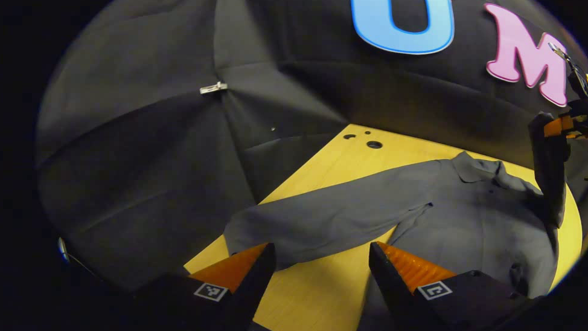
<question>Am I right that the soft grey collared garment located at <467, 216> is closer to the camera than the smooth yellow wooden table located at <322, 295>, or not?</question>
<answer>no</answer>
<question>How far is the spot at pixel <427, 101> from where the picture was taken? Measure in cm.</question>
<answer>roughly 46.1 cm</answer>
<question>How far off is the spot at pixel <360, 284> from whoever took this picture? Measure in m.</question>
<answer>roughly 0.222 m</answer>
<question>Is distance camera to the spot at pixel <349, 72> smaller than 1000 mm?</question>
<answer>yes</answer>
